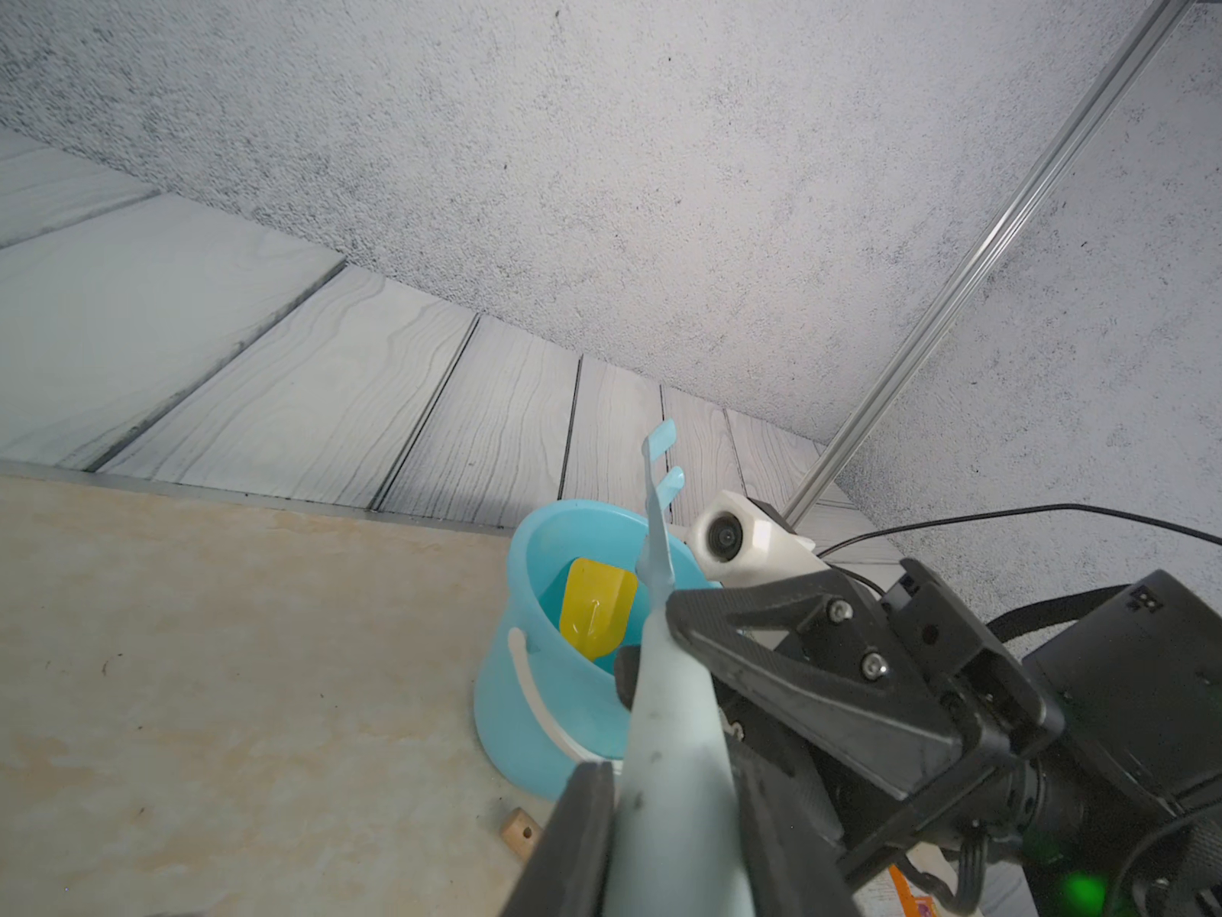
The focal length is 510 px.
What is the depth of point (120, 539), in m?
0.409
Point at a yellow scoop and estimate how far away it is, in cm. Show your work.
Location: (595, 608)
Edge pixels: (563, 602), (627, 620)
Size in the image = √((627 - 563)² + (620 - 602)²) = 66 px
Physical size ≈ 6.3 cm
Distance = focal length · physical size / size in the image = 510 · 6.3 / 66 = 48.7 cm
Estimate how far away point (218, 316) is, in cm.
42.3
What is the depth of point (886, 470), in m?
0.870
